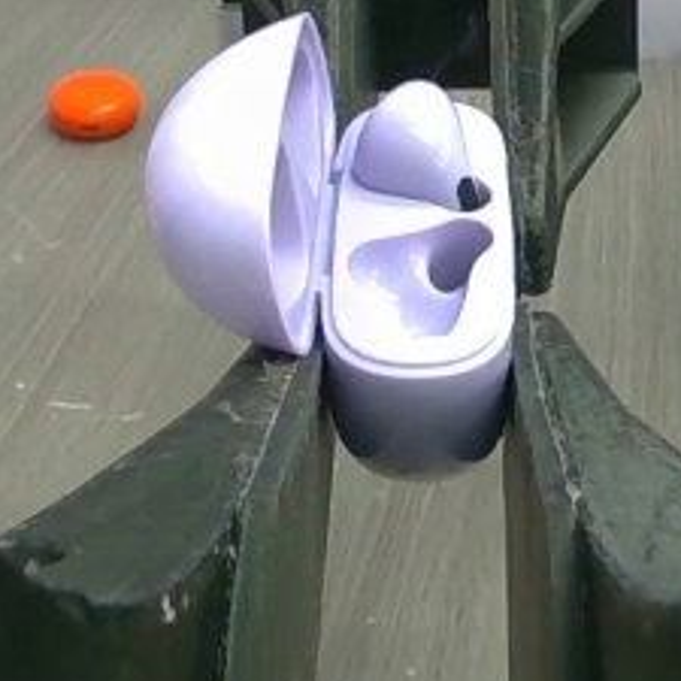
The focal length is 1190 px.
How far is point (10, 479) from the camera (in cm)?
44.5
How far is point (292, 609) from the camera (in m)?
0.106
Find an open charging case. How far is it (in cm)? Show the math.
Position in the image: (410, 279)
Endpoints: (194, 73), (509, 366)
Span in pixels = sqrt((509 - 194)^2 + (366 - 73)^2) = 430 px
Physical span ≈ 4.5 cm
Depth = focal length * physical span / span in pixels = 1190 * 4.5 / 430 = 12.5 cm
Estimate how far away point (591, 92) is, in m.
0.210
